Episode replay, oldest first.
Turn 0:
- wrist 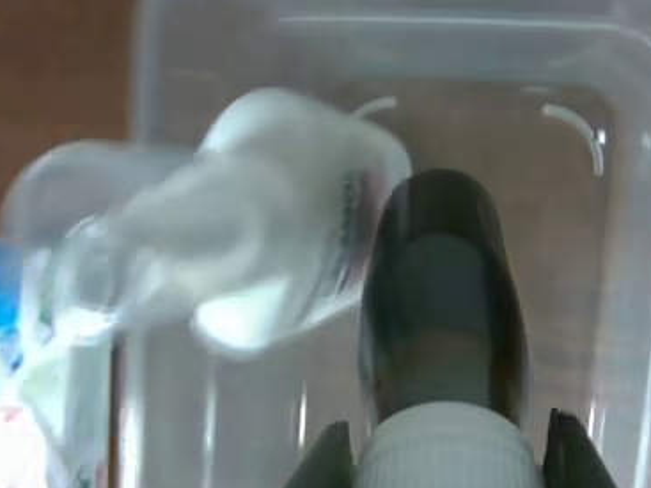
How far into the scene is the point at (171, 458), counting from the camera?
270 millimetres
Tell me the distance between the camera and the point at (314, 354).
242 millimetres
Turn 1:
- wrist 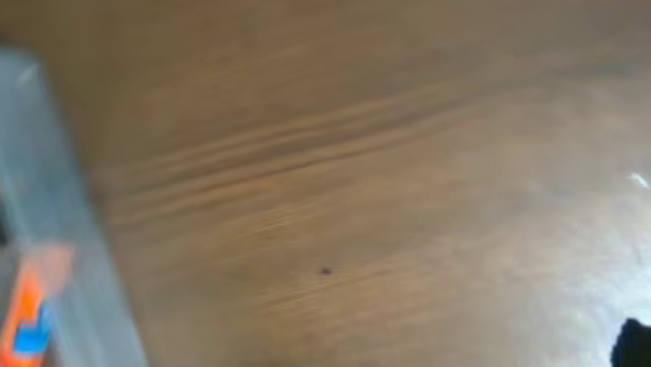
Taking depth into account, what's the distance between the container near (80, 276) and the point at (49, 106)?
106 millimetres
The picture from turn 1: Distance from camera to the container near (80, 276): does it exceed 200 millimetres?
yes
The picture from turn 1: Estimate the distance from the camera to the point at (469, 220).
383 millimetres
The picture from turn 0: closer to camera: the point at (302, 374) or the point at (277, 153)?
the point at (277, 153)
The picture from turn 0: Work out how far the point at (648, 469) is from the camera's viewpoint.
199 millimetres
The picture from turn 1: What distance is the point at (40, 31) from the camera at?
360 millimetres
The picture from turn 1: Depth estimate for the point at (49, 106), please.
368 millimetres
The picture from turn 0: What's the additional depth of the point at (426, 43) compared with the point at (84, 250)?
112 millimetres
